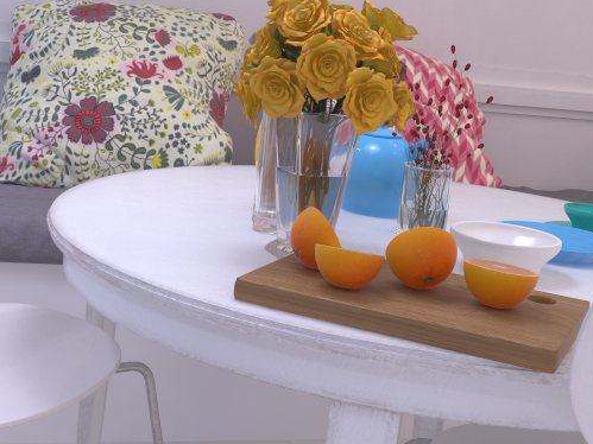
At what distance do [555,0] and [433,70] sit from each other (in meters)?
0.60

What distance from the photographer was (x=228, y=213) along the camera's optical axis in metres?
1.60

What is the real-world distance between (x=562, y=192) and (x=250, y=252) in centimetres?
196

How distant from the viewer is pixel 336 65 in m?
1.24

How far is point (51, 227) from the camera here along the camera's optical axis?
1.41m

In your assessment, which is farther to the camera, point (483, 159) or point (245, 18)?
point (245, 18)

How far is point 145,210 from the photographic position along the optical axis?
1547 millimetres

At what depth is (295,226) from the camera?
3.96ft

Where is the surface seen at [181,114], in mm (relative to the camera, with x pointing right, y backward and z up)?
(-265, -2411, 248)

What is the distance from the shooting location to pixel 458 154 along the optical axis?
260cm

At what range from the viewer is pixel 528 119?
3.18 m

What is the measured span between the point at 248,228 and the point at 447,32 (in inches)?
67.5

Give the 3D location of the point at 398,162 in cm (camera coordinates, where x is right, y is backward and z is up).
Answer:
(16, -167, 10)

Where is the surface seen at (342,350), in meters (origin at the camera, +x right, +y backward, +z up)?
(0.05, -1.07, -0.13)

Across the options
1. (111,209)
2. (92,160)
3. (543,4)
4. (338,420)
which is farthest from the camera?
(543,4)

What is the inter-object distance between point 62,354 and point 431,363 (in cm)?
62

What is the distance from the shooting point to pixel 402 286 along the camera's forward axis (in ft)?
3.90

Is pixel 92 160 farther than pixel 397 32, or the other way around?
pixel 92 160

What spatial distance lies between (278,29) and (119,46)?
125 cm

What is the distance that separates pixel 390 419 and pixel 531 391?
0.15 metres

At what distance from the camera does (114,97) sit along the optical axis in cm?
237

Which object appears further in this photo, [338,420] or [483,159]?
[483,159]

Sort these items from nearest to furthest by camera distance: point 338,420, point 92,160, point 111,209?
point 338,420
point 111,209
point 92,160
